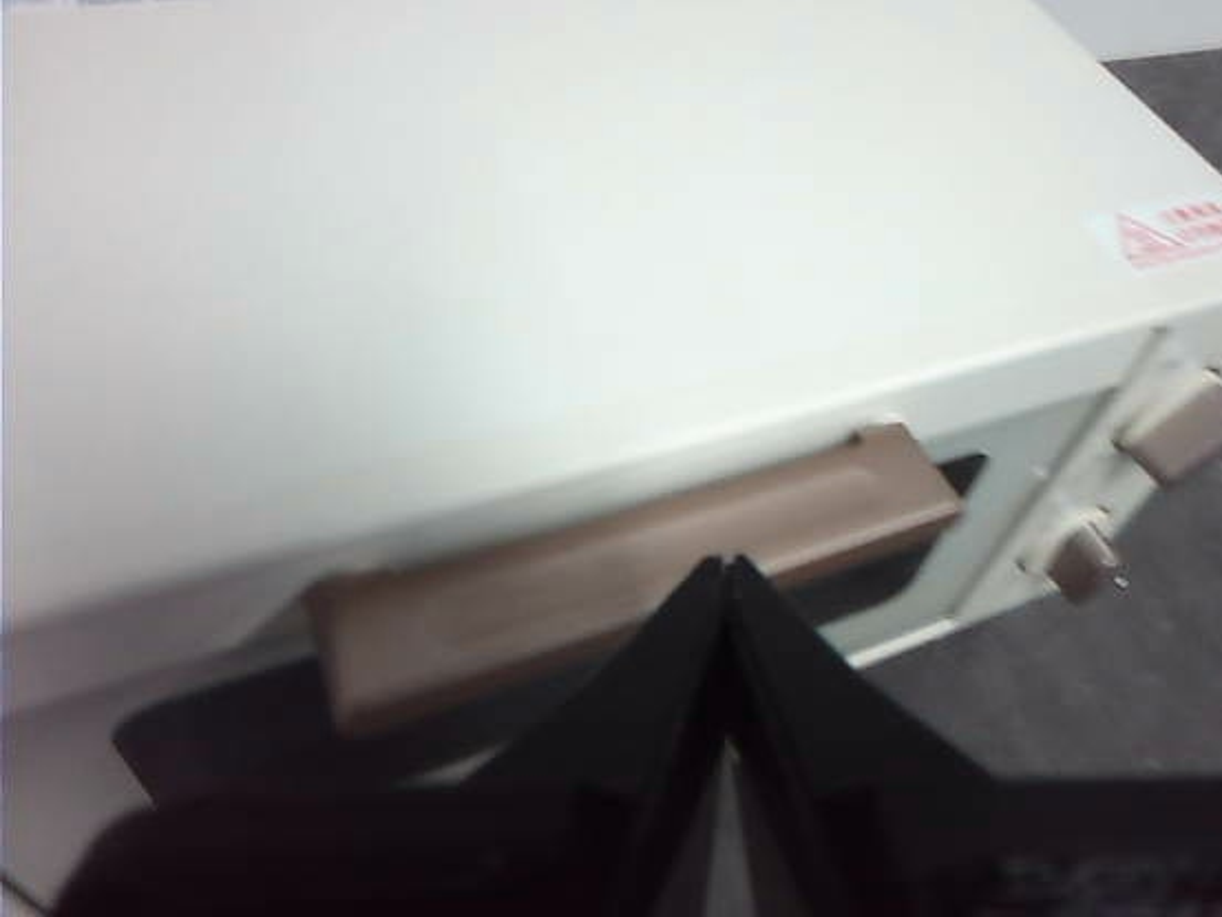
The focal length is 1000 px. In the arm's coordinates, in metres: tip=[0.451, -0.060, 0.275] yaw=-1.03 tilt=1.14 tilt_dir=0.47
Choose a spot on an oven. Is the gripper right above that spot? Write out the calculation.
Oven: pixel (551, 188)
Spot straight below the gripper: (686, 787)
Gap right in the image ≈ -0.038 m
Gap up in the image ≈ 0.142 m
Image right, in the arm's axes = (cos(yaw), sin(yaw)) = (cos(-1.03), sin(-1.03)) = (0.515, -0.857)
Image up, in the arm's axes = (-sin(yaw), cos(yaw)) = (0.857, 0.515)
Move = gap right * image right + gap up * image up = -0.038 * (0.515, -0.857) + 0.142 * (0.857, 0.515) = (0.102, 0.106) m
Target = tip + move = (0.451, -0.060) + (0.102, 0.106) = (0.553, 0.046) m
Length of the move = sqrt(0.102^2 + 0.106^2) = 0.147 m
Lined up (within 0.02 m)? 0.147 >= 0.02, so no
